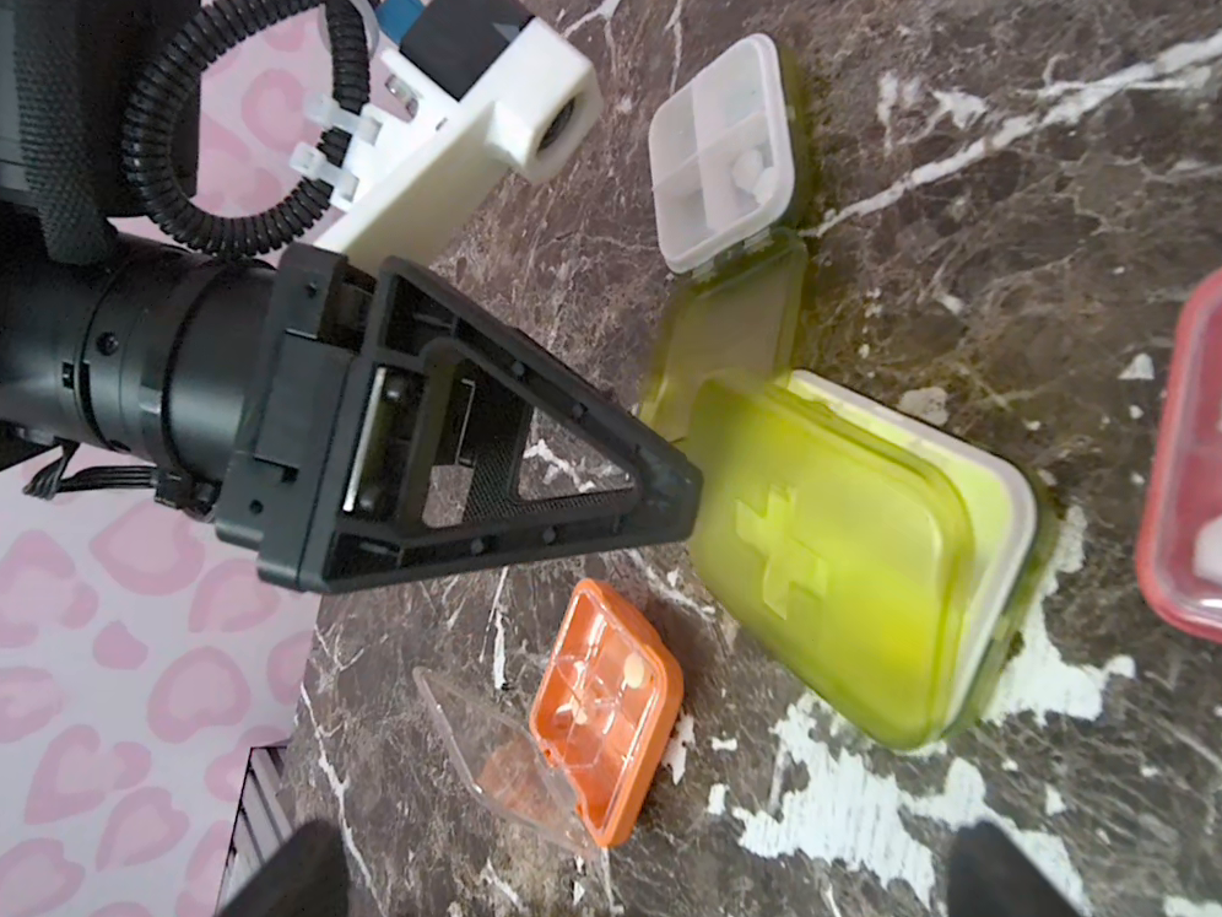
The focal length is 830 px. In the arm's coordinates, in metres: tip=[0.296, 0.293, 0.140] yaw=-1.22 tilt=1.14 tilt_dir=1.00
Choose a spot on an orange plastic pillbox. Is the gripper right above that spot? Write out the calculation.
Orange plastic pillbox: at (610, 688)
Spot straight below the gripper: (1157, 807)
Gap right in the picture ≈ -0.173 m
Gap up in the picture ≈ 0.024 m
Picture right, in the arm's axes = (cos(yaw), sin(yaw)) = (cos(-1.22), sin(-1.22)) = (0.344, -0.939)
Picture up, in the arm's axes = (-sin(yaw), cos(yaw)) = (0.939, 0.344)
Move = gap right × picture right + gap up × picture up = -0.173 × (0.344, -0.939) + 0.024 × (0.939, 0.344) = (-0.037, 0.171) m
New position = tip + move = (0.296, 0.293) + (-0.037, 0.171) = (0.259, 0.464) m
Distance to move = √((-0.037)² + 0.171²) = 0.175 m
Lined up (within 0.02 m)? 0.175 ≥ 0.02, so no
